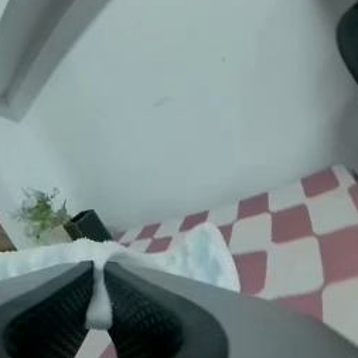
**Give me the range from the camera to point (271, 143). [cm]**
47.8 cm.

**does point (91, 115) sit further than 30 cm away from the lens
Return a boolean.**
True

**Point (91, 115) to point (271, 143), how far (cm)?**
47.8 cm.

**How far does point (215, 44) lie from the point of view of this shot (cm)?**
41.3 cm.

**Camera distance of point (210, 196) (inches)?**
22.8 in.

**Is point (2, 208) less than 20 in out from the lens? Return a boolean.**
False

